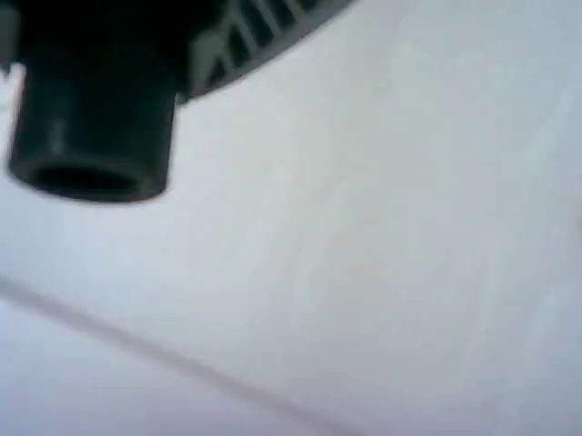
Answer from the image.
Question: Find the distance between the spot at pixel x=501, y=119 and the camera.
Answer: 9.9 inches.

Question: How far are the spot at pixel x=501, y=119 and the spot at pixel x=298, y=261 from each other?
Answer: 5.9 inches.

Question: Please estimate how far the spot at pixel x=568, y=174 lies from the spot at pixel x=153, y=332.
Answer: 10.8 inches.

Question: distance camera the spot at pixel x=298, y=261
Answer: 10.2 inches.

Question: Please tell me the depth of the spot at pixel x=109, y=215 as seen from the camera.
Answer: 10.2 inches.

